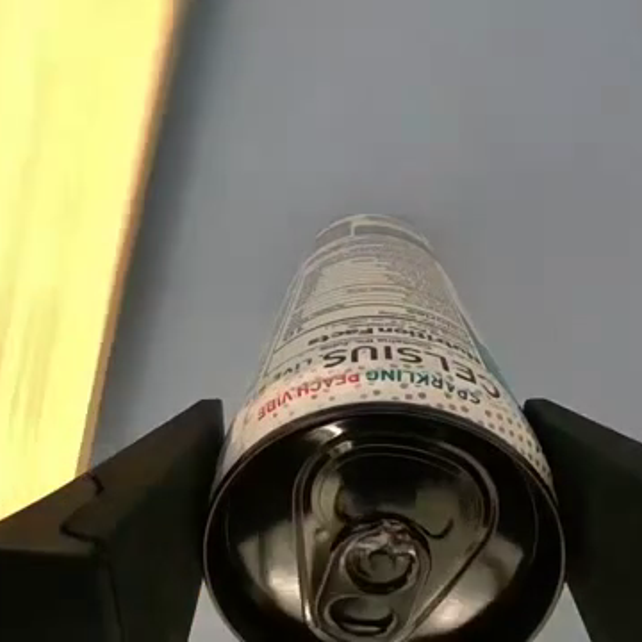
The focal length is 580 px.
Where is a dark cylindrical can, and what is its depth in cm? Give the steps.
Position in the image: (384, 541)
Edges: (230, 428), (530, 428)
Size in pixels = 530 - 230 = 300 px
Real size ≈ 4.6 cm
Distance = focal length · real size / size in pixels = 580 · 4.6 / 300 = 8.9 cm
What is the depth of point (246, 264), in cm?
25.4
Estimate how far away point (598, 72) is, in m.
0.24
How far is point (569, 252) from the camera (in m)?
0.25
